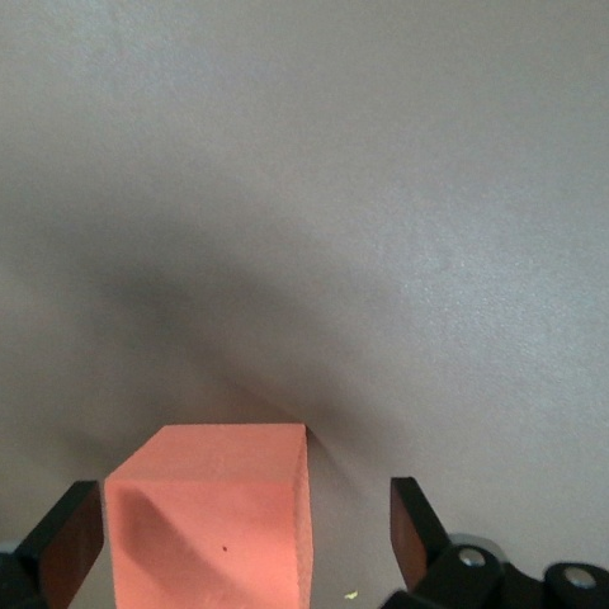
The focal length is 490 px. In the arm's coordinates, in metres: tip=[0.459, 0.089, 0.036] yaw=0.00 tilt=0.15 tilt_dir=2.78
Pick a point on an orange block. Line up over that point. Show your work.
Orange block: pixel (212, 514)
Spot straight below the gripper: (247, 485)
Offset right in the image ≈ -0.007 m
Offset up in the image ≈ -0.001 m
Image right, in the arm's axes = (cos(yaw), sin(yaw)) = (cos(0.00), sin(0.00)) = (1.000, 0.000)
Image up, in the arm's axes = (-sin(yaw), cos(yaw)) = (0.000, 1.000)
Move = offset right · image right + offset up · image up = -0.007 · (1.000, 0.000) + (-0.001) · (0.000, 1.000) = (-0.007, -0.001) m
Goal = tip + move = (0.459, 0.089) + (-0.007, -0.001) = (0.452, 0.088) m
Length of the move = √((-0.007)² + (-0.001)²) = 0.007 m
Lined up before the move (within 0.02 m)? 0.007 < 0.02, so yes
